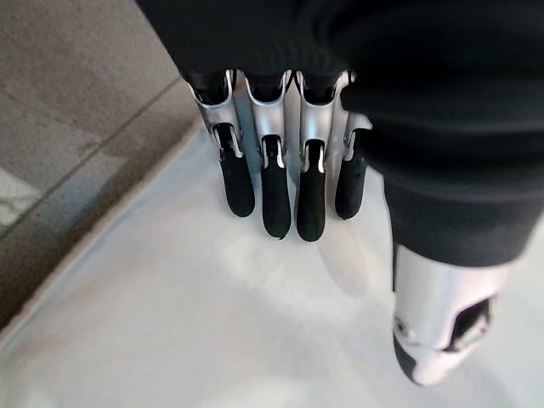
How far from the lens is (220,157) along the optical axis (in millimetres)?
146

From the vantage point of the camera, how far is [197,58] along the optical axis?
2.50 inches

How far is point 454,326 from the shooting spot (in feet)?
0.248

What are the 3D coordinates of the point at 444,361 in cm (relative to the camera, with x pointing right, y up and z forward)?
(4.7, -4.5, 7.1)

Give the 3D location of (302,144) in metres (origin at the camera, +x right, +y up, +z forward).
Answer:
(0.012, 0.032, 0.137)

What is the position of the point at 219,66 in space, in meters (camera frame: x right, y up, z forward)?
(-0.016, 0.036, 0.066)

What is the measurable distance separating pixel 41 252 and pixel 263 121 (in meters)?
0.144

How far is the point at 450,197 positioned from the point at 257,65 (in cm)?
5.3

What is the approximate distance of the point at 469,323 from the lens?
0.059 metres

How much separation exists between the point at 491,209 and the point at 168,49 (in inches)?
3.09

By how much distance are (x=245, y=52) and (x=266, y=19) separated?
12mm

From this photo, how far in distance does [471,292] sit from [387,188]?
0.043 meters

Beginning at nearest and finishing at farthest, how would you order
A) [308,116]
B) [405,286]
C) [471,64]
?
[471,64] → [405,286] → [308,116]

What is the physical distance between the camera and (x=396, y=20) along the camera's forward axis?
4.0 cm

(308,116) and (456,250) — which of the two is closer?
(456,250)

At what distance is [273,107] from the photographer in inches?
4.93

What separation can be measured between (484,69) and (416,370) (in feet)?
0.213

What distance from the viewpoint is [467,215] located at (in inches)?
1.91

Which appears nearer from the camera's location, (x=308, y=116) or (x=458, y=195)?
(x=458, y=195)

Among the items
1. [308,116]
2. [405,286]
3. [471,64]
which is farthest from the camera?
[308,116]

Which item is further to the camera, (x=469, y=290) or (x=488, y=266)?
(x=469, y=290)

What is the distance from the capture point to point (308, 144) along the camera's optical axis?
136 mm

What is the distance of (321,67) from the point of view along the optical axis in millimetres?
63
